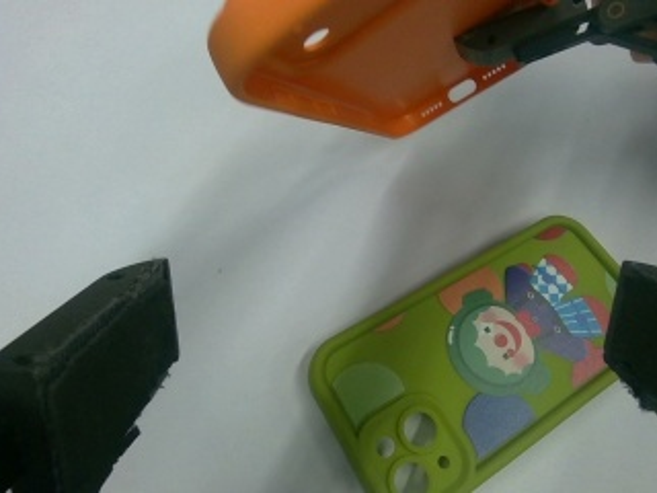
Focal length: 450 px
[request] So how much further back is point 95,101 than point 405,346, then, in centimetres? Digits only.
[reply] 7
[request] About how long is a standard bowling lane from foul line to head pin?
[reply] About 18 metres (60 feet)
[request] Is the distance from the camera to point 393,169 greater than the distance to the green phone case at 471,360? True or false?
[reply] true
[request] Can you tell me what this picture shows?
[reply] A green phone case with a cartoon design lies on a white surface, while an orange case is held above it by a dark gripper.
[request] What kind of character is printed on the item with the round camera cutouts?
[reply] Clown
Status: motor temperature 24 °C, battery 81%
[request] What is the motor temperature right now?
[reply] The motor temperature is 24 °C.
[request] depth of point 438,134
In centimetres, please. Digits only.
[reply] 25
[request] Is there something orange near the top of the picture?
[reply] Yes, there is.
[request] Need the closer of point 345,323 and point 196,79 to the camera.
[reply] point 345,323
